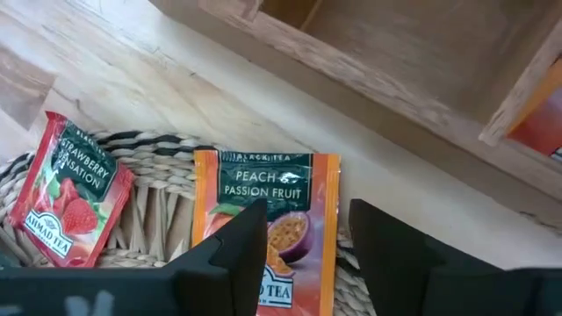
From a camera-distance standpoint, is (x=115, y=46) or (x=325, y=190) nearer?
(x=325, y=190)

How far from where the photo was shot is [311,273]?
12.0 centimetres

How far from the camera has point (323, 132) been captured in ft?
0.428

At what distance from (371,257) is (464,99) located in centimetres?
7.3

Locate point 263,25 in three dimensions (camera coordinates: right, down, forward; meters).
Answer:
(-0.006, -0.043, 0.089)

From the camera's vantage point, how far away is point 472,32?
0.110 meters

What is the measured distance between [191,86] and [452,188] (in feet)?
0.433

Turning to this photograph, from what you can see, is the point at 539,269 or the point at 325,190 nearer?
the point at 539,269

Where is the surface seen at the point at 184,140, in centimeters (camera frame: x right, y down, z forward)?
(-4.8, -1.0, 14.2)

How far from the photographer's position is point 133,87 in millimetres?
159

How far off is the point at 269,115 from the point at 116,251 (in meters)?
0.108

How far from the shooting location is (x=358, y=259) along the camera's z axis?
96 mm

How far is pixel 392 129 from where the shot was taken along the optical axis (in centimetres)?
11.8

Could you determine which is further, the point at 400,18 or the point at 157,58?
the point at 157,58

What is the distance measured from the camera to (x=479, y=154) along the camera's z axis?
0.073 metres

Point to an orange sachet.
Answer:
[271, 219]

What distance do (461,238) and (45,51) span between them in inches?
9.91

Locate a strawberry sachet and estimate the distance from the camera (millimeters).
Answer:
[75, 197], 146 millimeters

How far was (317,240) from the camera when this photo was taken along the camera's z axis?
0.120 metres
